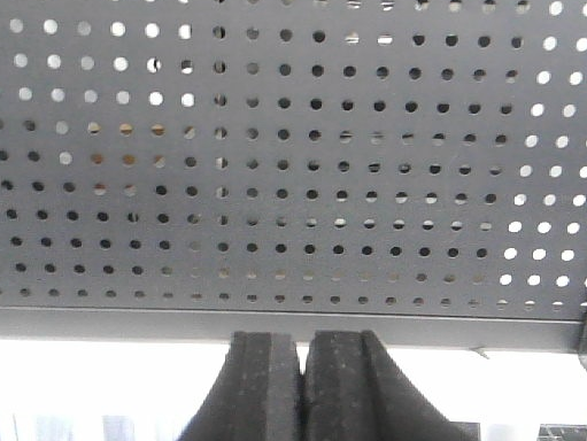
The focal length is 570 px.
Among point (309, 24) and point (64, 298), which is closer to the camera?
point (309, 24)

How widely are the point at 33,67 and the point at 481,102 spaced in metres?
0.224

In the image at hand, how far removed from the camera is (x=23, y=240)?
0.323 meters

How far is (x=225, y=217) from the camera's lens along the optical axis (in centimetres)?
32.2

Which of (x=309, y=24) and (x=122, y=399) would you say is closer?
(x=309, y=24)

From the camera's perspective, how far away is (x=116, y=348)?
1.091 ft

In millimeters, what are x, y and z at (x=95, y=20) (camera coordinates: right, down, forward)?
(-95, -97, 280)

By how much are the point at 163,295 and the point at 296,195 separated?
100 millimetres

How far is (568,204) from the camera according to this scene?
30.2 cm

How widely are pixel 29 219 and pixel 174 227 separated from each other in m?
0.079

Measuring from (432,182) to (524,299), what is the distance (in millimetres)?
89

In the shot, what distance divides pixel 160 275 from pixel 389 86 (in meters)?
0.166

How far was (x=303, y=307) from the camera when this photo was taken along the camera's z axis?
33.6 centimetres

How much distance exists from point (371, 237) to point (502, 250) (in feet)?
0.236

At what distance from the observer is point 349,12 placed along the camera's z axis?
0.906 feet

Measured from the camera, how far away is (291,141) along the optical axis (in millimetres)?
300

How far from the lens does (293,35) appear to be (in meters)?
0.282

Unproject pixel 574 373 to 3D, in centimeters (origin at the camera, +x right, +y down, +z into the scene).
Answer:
(15.9, 8.7, 32.3)

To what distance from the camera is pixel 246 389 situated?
9.0cm

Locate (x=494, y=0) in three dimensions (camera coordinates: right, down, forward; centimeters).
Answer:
(9.5, -10.5, 27.2)
